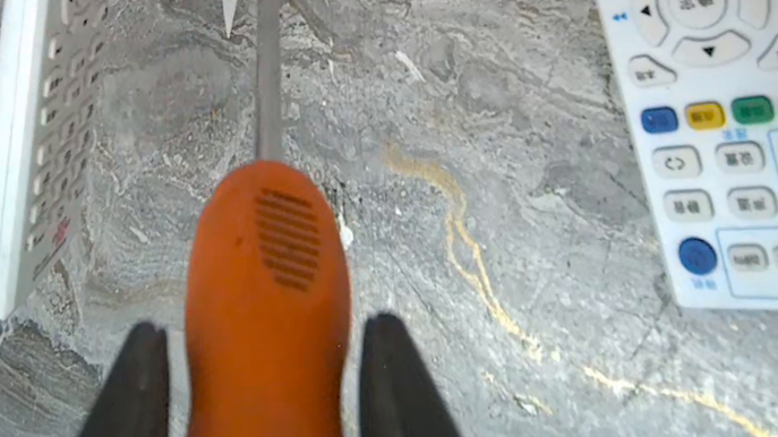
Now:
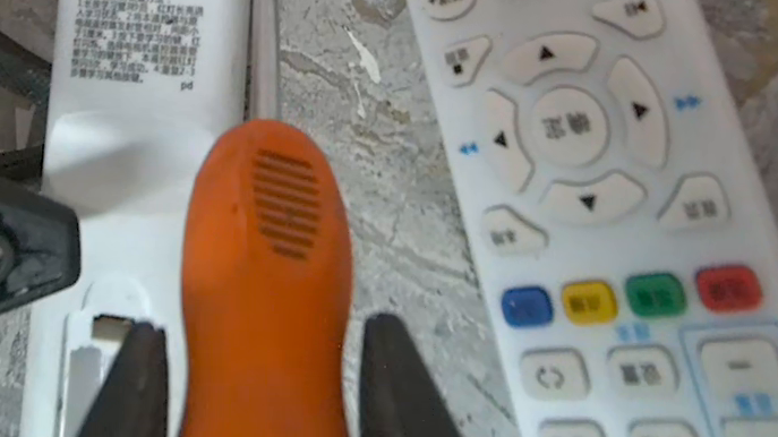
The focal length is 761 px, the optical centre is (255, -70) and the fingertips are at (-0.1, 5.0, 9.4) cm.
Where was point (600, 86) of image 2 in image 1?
out of view
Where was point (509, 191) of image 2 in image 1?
[649, 45]
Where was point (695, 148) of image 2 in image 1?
out of view
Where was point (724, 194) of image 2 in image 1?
out of view
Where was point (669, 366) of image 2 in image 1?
[759, 153]
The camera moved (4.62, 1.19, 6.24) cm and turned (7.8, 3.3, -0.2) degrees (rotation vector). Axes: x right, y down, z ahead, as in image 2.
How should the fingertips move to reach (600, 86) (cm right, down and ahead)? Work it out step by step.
In image 1: out of view, so can't triangulate
Depth by eye ≈ 12.9 cm
Right of the camera ≈ 5.9 cm
Down from the camera ≈ 2.5 cm
Offset = (right, down, depth) − fingertips = (5.9, 2.5, 12.9) − (-0.1, 5.0, 9.4) = (6.0, -2.5, 3.5) cm
Would the fingertips close on that exact spot? no
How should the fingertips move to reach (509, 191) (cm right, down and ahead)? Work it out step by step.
In image 1: (649, 45)
Lens distortion: small
Corrected for the turn = (649, 45) rotated by (-7.8, -3.3, 0.2) degrees = (605, 150)
Disparity in x = 605 − 509 = 96 px
Pixels from centre = 605 − 255 = 350 px
Depth = (focal length × move right − pixels from centre × move ahead) / disparity = (761 × 4.62 − 350 × 6.24) / 96 = (3515.82 − 2184) / 96 = 1331.82 / 96 = 13.9 cm
Right of the camera ≈ 4.7 cm
Down from the camera ≈ 4.5 cm
Offset = (right, down, depth) − fingertips = (4.7, 4.5, 13.9) − (-0.1, 5.0, 9.4) = (4.8, -0.5, 4.5) cm
Would the fingertips close on that exact spot? no
